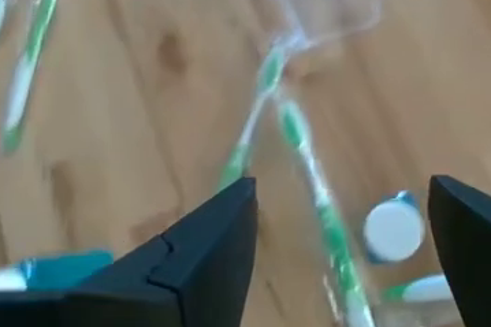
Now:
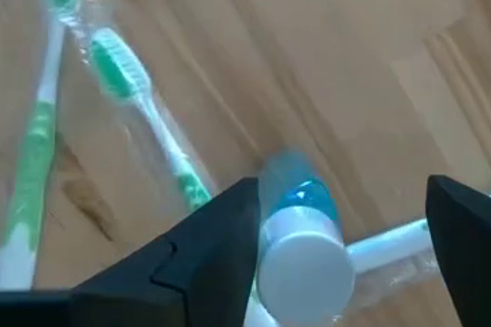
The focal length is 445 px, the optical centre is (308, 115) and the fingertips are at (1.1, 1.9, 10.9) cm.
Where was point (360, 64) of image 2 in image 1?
[453, 146]
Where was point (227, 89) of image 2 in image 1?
[359, 152]
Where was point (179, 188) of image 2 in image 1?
[318, 214]
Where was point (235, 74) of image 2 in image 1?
[367, 142]
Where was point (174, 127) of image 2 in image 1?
[321, 171]
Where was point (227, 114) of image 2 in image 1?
[358, 169]
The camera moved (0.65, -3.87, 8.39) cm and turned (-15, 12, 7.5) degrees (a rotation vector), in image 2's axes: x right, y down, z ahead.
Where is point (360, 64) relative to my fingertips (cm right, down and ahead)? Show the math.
Same point in image 1: (453, 146)
Lens distortion: small
Without the rotation = (453, 146) rotated by (15, -12, -7.5) degrees = (352, 17)
Shift in y = 17 - 64 = -47 px
Pixels from centre = 17 - 115 = -98 px
Depth = (focal length * move down - pixels from centre * move ahead) / shift = (445 * (-3.87) - (-98) * 8.39) / (-47) = (-1722.15 - (-822.22)) / (-47) = -899.93 / (-47) = 19.1 cm
Right of the camera = (x - centre x) * depth / focal length = (360 - 308) * 19.1 / 445 = 2.2 cm
Down from the camera = (y - centre y) * depth / focal length = (64 - 115) * 19.1 / 445 = -2.2 cm
Offset = (right, down, depth) - fingertips = (2.2, -2.2, 19.1) - (1.1, 1.9, 10.9) = (1.1, -4.1, 8.2) cm
Between the fingers? no
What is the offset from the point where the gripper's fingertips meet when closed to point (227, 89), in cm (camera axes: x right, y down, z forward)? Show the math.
Same point in image 1: (359, 152)
Lens distortion: small
Without the rotation = (359, 152) rotated by (15, -12, -7.5) degrees = (262, 34)
Shift in y = 34 - 89 = -55 px
Pixels from centre = 34 - 115 = -81 px
Depth = (focal length * move down - pixels from centre * move ahead) / shift = (445 * (-3.87) - (-81) * 8.39) / (-55) = (-1722.15 - (-679.59)) / (-55) = -1042.56 / (-55) = 19.0 cm
Right of the camera = (x - centre x) * depth / focal length = (227 - 308) * 19.0 / 445 = -3.5 cm
Down from the camera = (y - centre y) * depth / focal length = (89 - 115) * 19.0 / 445 = -1.1 cm
Offset = (right, down, depth) - fingertips = (-3.5, -1.1, 19.0) - (1.1, 1.9, 10.9) = (-4.6, -3.0, 8.1) cm
Between the fingers? no
